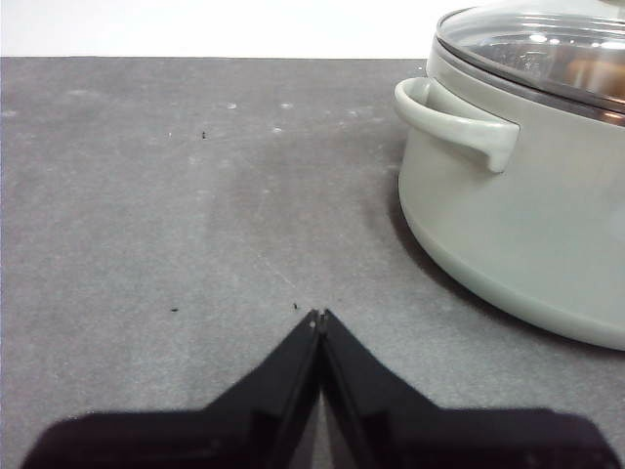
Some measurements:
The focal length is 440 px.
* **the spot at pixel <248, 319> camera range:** 10.3 inches.
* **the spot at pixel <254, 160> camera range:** 16.5 inches.
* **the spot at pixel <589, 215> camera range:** 7.9 inches.
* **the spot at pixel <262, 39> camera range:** 26.8 inches.
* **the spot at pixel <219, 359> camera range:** 9.3 inches.
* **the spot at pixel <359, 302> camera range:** 10.9 inches.
